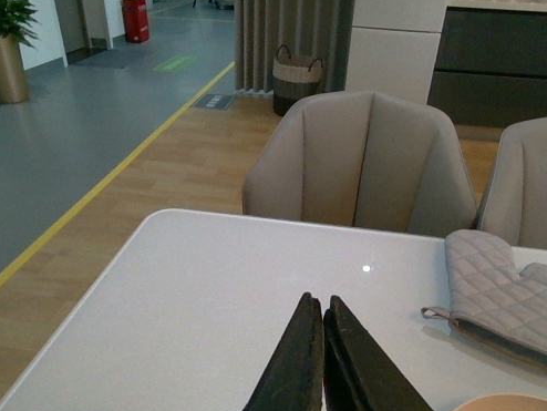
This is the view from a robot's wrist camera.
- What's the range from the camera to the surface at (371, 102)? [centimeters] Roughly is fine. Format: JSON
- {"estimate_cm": 92}
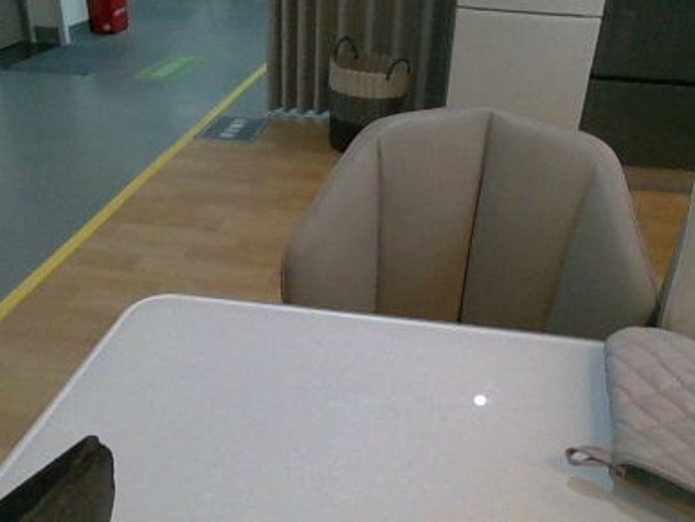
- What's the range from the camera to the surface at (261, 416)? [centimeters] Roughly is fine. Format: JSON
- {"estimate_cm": 66}
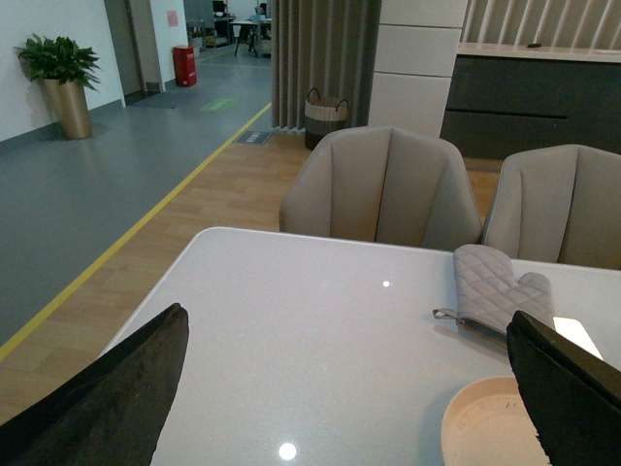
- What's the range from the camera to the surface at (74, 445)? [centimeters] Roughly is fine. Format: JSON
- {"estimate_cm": 6}
